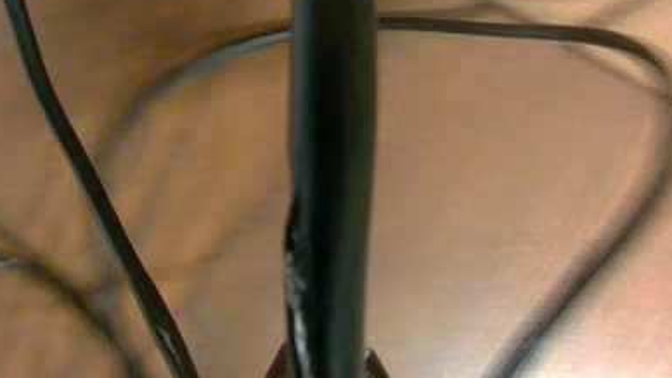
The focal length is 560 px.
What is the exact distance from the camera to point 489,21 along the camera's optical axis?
209mm

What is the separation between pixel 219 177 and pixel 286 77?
0.05 metres

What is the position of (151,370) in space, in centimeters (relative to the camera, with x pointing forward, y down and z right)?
(21.5, 7.1, -7.2)

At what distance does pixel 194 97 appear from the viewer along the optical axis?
0.21 metres

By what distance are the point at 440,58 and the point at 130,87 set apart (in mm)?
118

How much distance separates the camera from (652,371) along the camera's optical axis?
0.21m

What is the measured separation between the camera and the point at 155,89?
21.3 centimetres

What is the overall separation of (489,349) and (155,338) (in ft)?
0.42

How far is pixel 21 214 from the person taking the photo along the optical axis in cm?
21.6

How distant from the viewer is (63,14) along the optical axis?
0.21 metres

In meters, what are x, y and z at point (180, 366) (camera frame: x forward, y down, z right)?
(0.214, 0.069, -0.060)

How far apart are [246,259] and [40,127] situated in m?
0.10

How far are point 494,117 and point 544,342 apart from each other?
85mm

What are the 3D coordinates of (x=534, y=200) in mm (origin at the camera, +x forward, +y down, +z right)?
(209, 4, 73)

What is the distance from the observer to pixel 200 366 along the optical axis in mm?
214

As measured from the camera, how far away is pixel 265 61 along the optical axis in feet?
0.69

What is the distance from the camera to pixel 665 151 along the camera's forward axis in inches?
8.17

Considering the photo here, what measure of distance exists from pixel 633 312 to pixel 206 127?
0.567 feet
